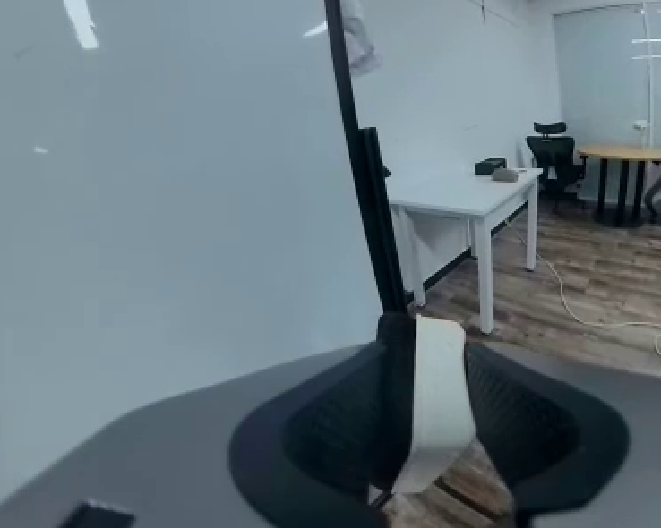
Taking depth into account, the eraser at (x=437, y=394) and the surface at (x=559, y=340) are 1.588 m apart.
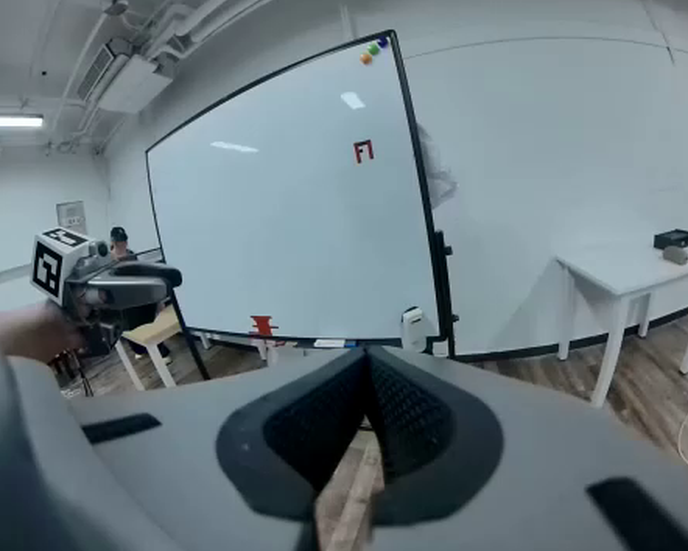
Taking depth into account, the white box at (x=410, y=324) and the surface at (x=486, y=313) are 1.155 m apart.
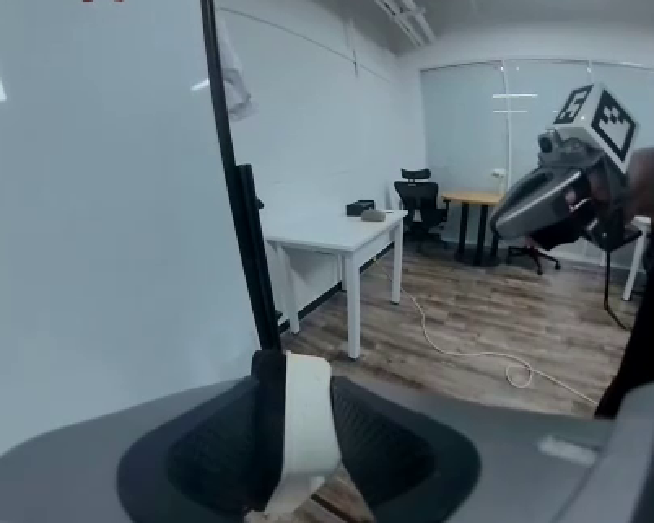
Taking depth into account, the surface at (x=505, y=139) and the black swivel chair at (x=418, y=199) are 1.421 m apart.
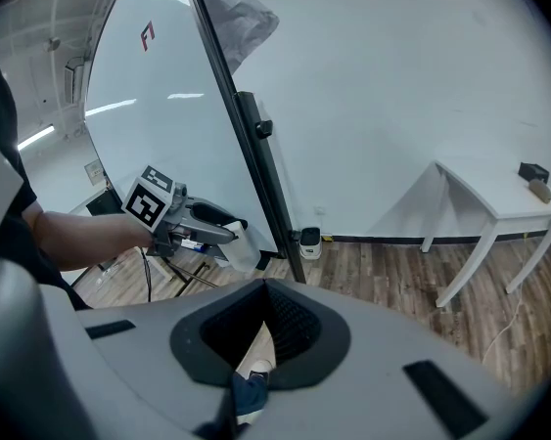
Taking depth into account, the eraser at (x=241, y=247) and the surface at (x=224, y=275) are 1.289 m apart.
